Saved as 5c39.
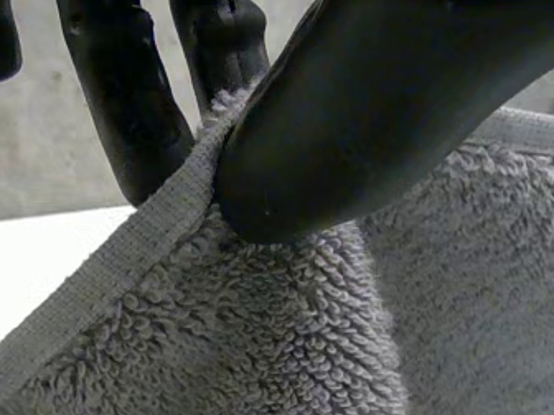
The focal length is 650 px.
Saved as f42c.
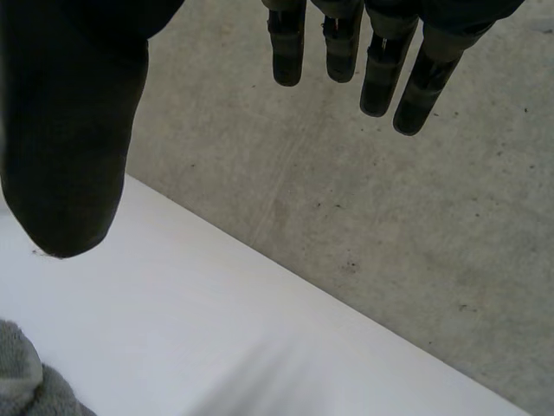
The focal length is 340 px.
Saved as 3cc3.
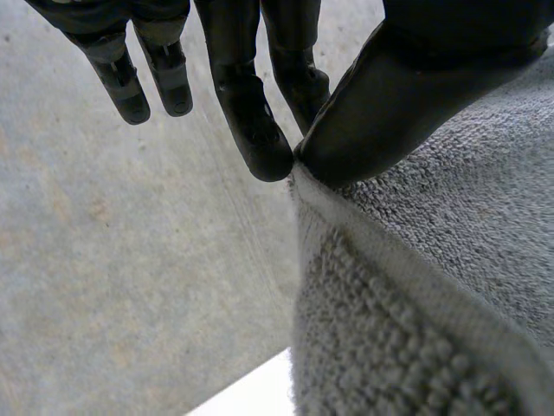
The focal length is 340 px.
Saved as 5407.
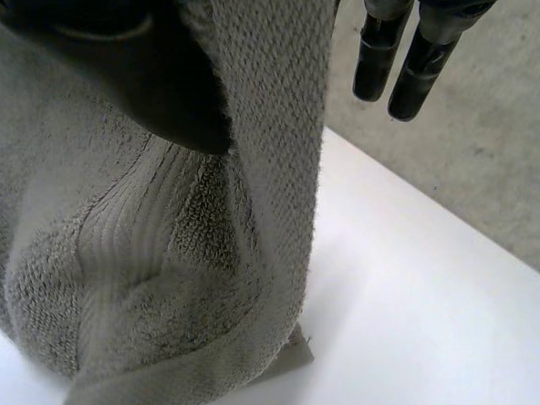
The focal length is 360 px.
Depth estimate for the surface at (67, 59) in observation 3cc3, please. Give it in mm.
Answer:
627
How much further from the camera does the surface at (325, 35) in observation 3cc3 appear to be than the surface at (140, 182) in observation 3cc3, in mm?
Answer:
236
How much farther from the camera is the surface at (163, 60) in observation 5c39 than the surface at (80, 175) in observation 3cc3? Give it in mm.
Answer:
162
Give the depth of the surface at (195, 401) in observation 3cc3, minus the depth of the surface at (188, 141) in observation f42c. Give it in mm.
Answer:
-168
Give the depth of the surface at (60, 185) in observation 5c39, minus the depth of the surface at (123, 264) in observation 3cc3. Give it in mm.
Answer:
95
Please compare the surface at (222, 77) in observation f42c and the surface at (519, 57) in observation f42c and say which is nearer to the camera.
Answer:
surface at (519, 57) in observation f42c
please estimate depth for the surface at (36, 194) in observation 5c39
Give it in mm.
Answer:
694
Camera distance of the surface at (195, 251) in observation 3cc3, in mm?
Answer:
671
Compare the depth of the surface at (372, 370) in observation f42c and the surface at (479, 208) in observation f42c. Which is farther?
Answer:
surface at (479, 208) in observation f42c
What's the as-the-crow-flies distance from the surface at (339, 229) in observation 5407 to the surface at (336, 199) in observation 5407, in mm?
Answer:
66
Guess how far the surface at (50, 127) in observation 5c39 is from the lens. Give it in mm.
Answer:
689
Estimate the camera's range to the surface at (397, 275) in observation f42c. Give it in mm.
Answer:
640
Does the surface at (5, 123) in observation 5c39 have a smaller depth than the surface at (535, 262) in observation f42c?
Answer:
Nope
